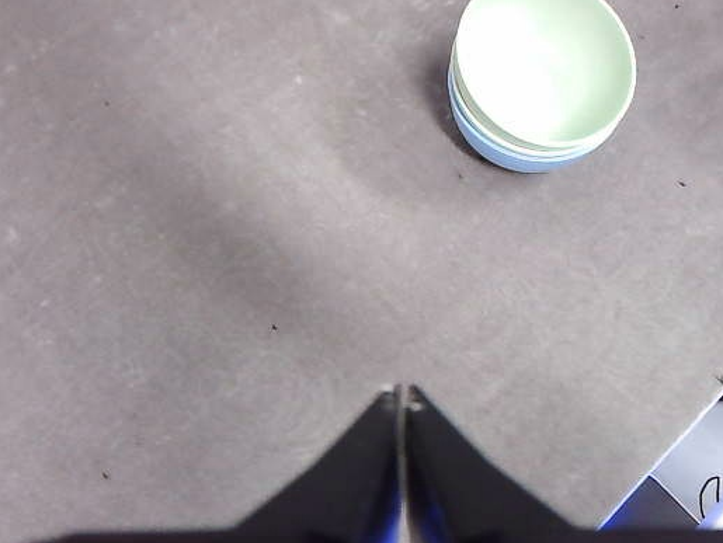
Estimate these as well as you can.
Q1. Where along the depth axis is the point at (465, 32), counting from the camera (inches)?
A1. 19.4 in

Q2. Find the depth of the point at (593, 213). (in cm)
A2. 50.7 cm

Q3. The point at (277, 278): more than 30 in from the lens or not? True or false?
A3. false

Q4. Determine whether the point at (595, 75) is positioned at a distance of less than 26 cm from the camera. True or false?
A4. false

